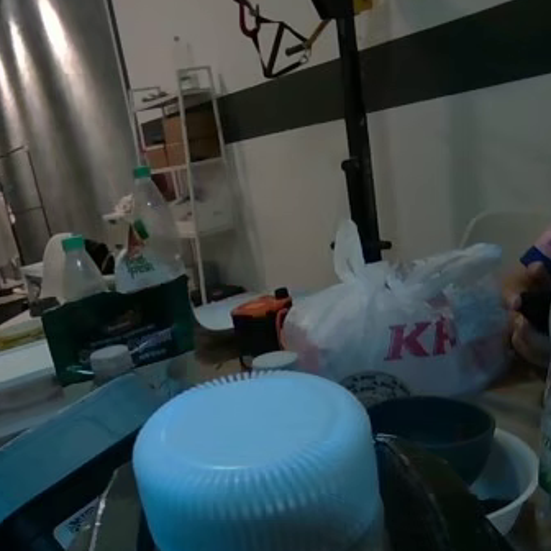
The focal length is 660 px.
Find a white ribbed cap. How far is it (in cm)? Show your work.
Position in the image: (255, 468)
Opposite edges: (146, 513), (370, 444)
Size in the image = √((370 - 146)² + (513 - 444)²) = 234 px
Physical size ≈ 2.6 cm
Depth = focal length · physical size / size in the image = 660 · 2.6 / 234 = 7.3 cm
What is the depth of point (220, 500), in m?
0.07
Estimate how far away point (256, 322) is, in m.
0.86
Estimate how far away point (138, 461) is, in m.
0.08
